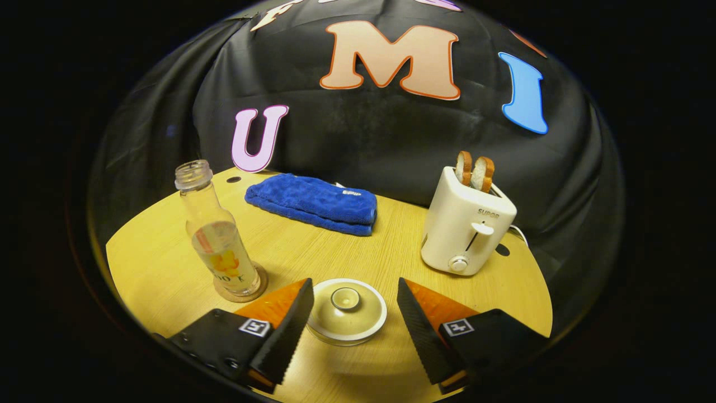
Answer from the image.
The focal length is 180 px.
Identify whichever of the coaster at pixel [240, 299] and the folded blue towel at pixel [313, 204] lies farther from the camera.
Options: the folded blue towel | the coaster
the folded blue towel
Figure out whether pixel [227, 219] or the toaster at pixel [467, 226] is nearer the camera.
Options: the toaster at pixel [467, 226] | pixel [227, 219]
pixel [227, 219]
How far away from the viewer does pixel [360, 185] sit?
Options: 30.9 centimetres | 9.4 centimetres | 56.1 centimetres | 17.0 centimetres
56.1 centimetres
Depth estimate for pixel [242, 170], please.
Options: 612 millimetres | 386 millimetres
612 millimetres
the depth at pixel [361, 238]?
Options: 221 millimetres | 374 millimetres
374 millimetres
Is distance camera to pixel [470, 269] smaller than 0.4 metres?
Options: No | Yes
Yes
